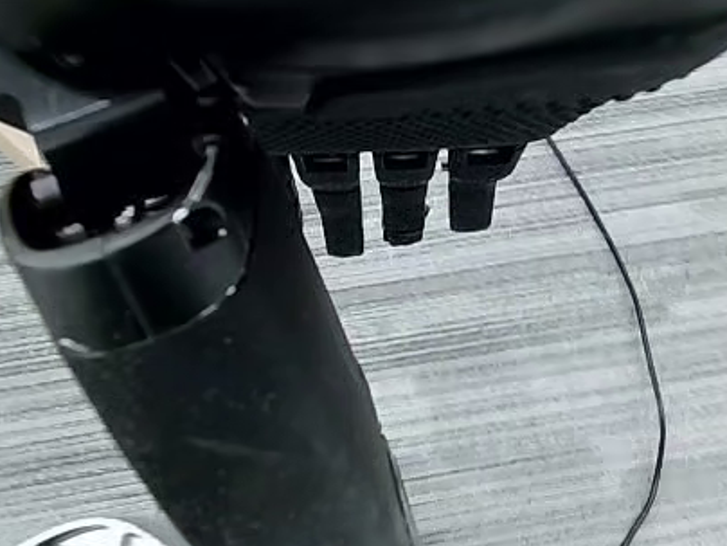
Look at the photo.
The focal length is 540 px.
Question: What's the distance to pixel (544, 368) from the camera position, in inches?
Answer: Somewhere near 23.7 inches.

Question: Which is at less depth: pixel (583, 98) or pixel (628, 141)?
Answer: Pixel (583, 98) is nearer.

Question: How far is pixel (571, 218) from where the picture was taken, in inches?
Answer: Estimated at 25.5 inches.

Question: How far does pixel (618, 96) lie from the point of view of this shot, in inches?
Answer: 2.8 inches, roughly.

